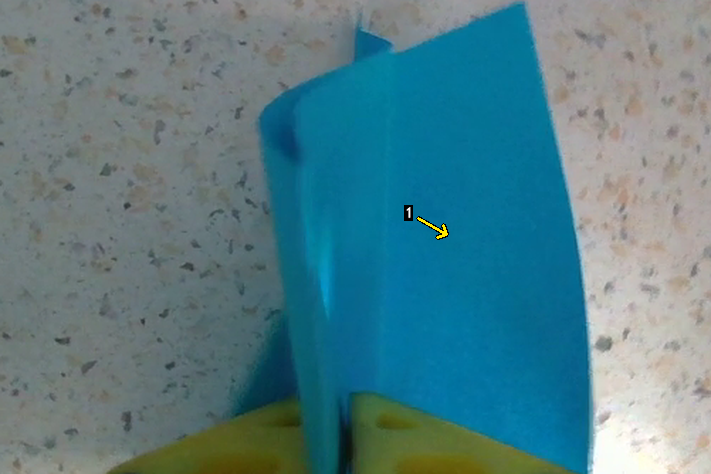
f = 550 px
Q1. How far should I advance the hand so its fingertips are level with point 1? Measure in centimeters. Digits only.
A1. 3.6

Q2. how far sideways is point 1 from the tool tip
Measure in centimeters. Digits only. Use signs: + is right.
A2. 2.2

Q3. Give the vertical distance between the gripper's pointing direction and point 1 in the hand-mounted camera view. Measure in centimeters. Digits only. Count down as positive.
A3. -1.6

